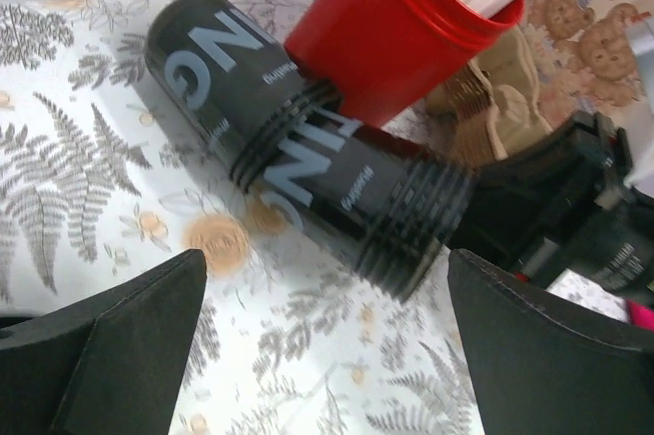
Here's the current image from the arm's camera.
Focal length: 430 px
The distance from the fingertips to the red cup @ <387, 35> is 15.5 cm.
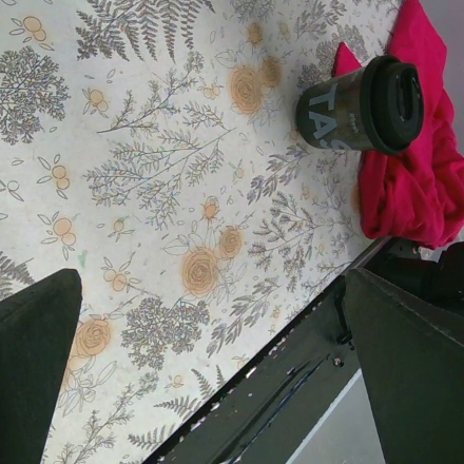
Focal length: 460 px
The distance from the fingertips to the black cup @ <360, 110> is 29.6 cm.
